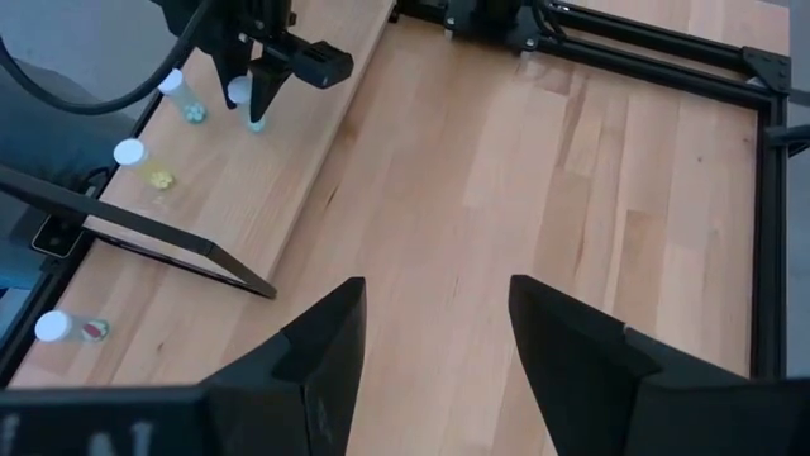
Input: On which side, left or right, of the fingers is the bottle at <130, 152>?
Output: I'd say left.
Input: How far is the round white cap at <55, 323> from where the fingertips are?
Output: It's 41.4 centimetres.
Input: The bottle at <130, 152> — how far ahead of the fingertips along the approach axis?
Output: Still 27.2 centimetres.
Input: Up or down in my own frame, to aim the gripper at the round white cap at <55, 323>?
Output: Move down.
